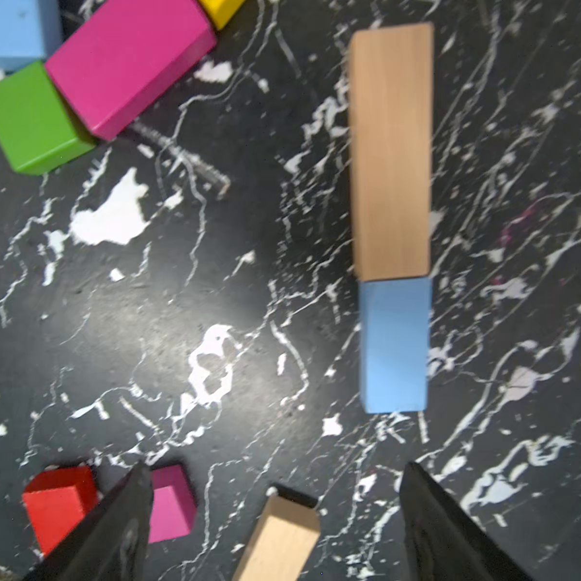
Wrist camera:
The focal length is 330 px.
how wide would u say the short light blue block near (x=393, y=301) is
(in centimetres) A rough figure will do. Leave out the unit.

3

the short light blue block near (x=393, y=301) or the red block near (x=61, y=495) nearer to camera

short light blue block

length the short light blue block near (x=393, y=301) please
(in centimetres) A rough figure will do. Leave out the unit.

6

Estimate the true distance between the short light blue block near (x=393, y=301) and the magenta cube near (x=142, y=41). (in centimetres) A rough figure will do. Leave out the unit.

14

